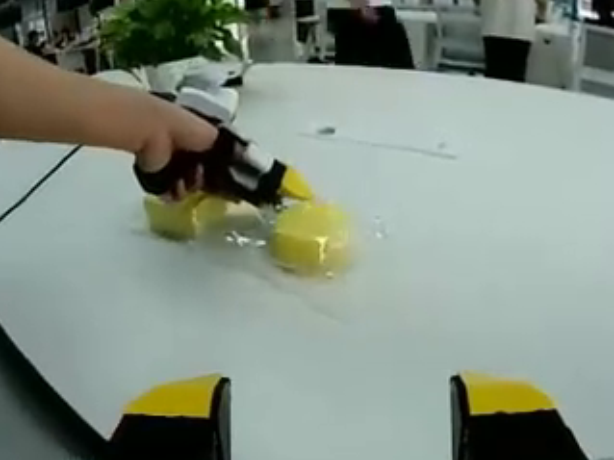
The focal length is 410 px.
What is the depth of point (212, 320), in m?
0.341
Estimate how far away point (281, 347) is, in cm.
31.4
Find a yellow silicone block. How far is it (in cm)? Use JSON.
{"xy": [310, 241], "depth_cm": 39.0}
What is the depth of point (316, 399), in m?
0.269
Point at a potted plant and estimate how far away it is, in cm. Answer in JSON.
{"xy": [170, 25], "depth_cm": 80.3}
